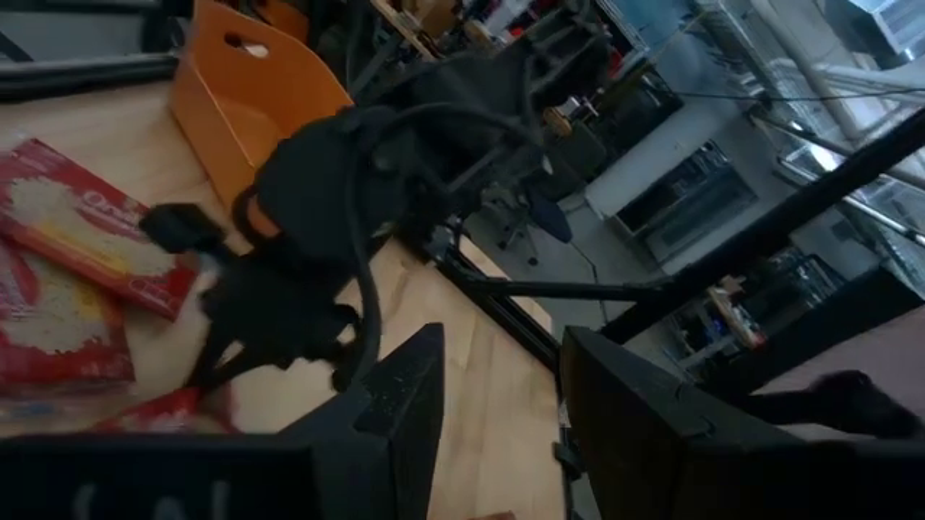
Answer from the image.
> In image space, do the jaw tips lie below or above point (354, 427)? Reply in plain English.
In the photo, the jaw tips are above point (354, 427).
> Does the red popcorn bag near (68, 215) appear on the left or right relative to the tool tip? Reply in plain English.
Aligning the TCP with the red popcorn bag near (68, 215) requires a shift to the left.
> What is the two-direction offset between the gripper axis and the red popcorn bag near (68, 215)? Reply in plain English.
To line the gripper up with the red popcorn bag near (68, 215) in its own frame, it should move 31.0 centimetres to the left and 2.9 centimetres down.
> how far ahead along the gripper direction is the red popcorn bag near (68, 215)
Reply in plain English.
For the fingertips to be even with the red popcorn bag near (68, 215), the arm must advance 24.2 centimetres.
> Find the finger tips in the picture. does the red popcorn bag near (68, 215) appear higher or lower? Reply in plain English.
The red popcorn bag near (68, 215) is higher in the picture.
